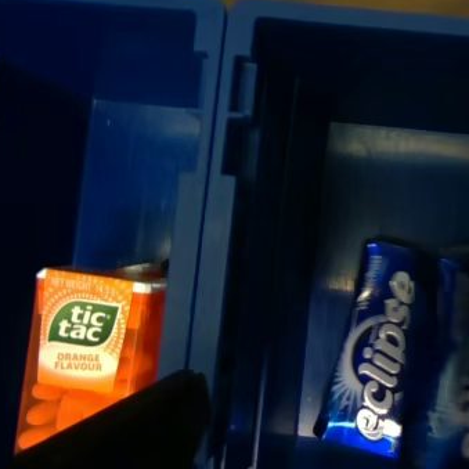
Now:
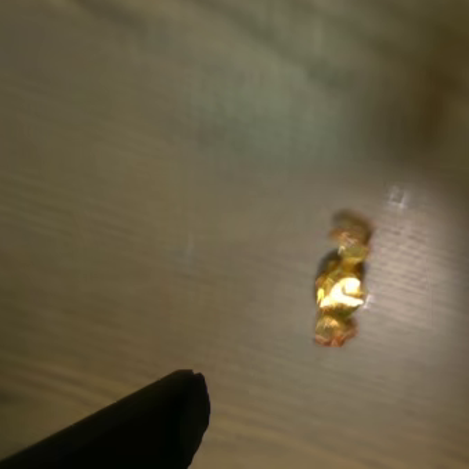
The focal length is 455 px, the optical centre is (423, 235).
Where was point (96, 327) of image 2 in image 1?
out of view
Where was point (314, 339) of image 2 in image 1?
out of view
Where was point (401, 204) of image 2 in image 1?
out of view
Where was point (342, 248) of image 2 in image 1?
out of view
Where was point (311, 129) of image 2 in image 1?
out of view
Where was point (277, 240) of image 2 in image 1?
out of view
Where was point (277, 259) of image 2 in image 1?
out of view
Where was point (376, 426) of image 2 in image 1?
out of view
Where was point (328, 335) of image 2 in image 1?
out of view
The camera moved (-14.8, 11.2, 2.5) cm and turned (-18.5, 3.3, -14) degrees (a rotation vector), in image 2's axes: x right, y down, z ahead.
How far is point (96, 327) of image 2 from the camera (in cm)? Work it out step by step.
Match in image 1: out of view, so can't triangulate
Depth ~ 21.3 cm
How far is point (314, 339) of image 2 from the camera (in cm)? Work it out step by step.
Match in image 1: out of view, so can't triangulate
Depth ~ 21.8 cm
